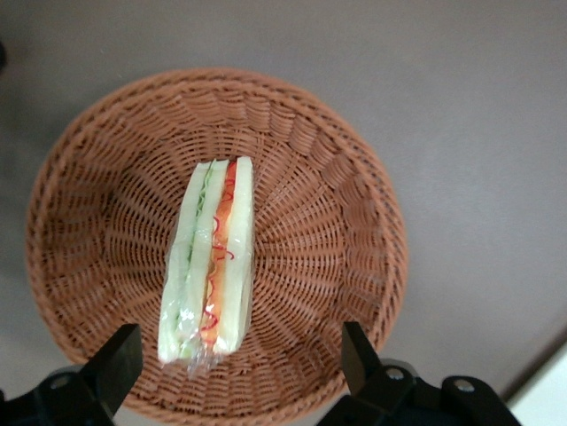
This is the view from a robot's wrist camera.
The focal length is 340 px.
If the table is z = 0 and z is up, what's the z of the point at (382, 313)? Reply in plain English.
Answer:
Its height is 62 millimetres.
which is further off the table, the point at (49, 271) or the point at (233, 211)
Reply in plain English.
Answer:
The point at (233, 211) is higher.
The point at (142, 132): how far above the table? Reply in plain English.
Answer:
It's 31 millimetres up.
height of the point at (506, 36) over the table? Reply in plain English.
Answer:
Its height is 0 millimetres.
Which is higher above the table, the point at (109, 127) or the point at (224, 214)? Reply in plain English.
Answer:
It's the point at (224, 214).
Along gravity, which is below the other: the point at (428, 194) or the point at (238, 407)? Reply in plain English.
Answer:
The point at (428, 194) is lower.
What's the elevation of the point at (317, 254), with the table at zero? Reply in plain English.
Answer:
It's 17 millimetres up.
